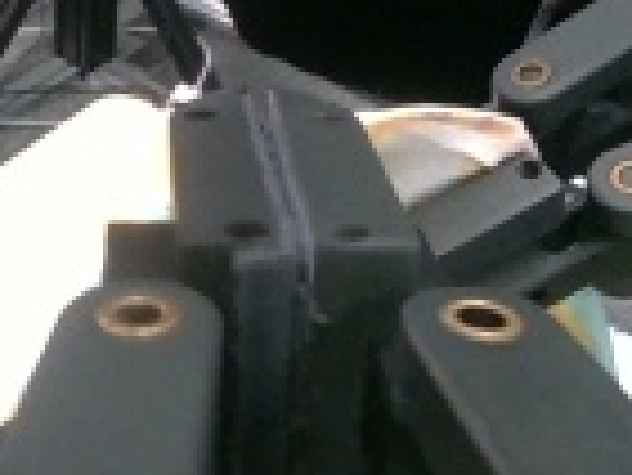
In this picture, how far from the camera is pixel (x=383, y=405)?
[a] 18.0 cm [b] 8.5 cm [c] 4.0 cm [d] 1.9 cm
[b] 8.5 cm
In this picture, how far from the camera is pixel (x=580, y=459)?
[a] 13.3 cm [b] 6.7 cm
[b] 6.7 cm
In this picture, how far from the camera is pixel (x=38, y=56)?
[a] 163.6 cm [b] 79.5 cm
[a] 163.6 cm
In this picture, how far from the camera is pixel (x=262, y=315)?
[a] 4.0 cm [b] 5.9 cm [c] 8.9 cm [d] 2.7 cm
[c] 8.9 cm
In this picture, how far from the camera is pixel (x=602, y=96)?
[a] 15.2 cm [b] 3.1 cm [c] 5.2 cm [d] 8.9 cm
[a] 15.2 cm
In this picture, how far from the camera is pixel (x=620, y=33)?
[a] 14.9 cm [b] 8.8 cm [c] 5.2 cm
[a] 14.9 cm
